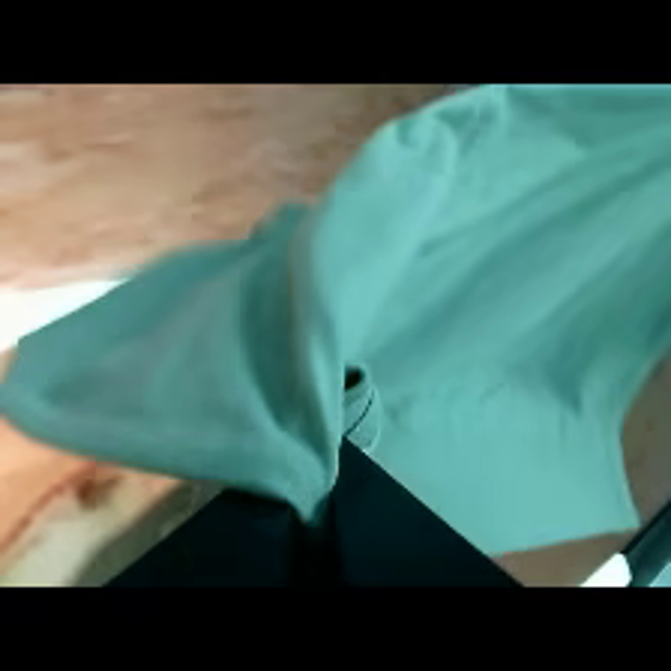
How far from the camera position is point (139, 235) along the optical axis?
45.8 centimetres

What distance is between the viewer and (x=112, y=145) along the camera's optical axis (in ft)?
1.518

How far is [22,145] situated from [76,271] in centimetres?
8.0

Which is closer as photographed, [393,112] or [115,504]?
[115,504]

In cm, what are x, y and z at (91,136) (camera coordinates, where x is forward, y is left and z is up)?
(45.0, 13.9, 13.2)

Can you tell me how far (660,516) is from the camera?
742 mm

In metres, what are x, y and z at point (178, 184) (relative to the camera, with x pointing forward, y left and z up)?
(0.487, 0.091, 0.110)

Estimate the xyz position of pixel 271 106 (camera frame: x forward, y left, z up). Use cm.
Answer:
(54.4, 3.2, 18.2)

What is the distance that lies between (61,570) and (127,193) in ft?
0.764

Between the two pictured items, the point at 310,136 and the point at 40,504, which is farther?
the point at 310,136

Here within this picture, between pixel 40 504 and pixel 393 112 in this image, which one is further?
pixel 393 112

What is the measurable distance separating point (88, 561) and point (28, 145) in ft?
0.797

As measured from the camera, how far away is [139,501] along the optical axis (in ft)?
1.338

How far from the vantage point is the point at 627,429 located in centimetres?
73.8

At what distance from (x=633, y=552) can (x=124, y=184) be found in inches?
23.01

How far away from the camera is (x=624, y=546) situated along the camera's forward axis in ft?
2.287

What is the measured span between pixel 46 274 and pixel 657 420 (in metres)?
0.646

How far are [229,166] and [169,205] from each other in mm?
63

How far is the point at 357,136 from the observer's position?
0.598 meters

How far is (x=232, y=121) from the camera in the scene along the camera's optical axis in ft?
1.714

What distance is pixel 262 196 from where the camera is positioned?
528 mm
